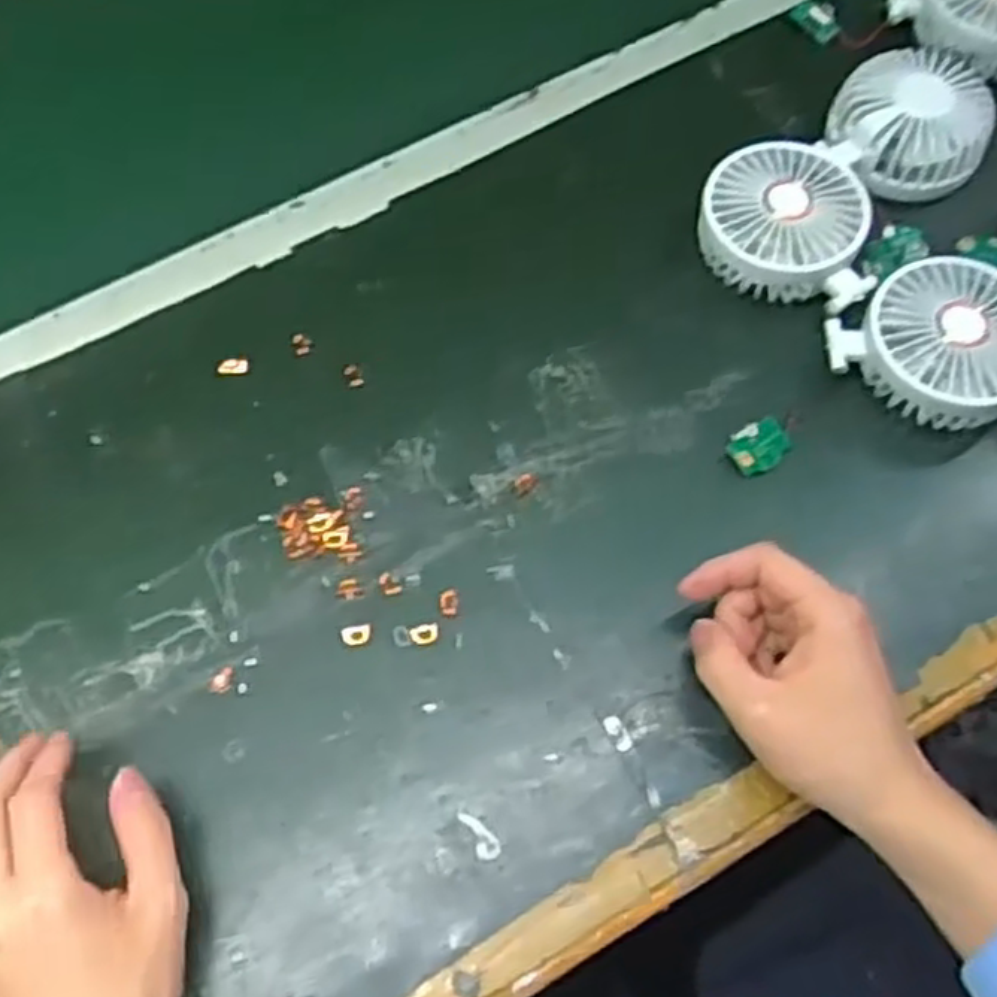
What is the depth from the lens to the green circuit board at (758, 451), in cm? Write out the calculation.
Edges: (732, 464), (786, 429)
Physical size across the line of sight ≈ 3.4 cm
Size in the image = √((786 - 732)² + (464 - 429)²) = 64 px
Focal length ≈ 1060 px
Depth = focal length · physical size / size in the image = 1060 · 3.4 / 64 = 56.3 cm
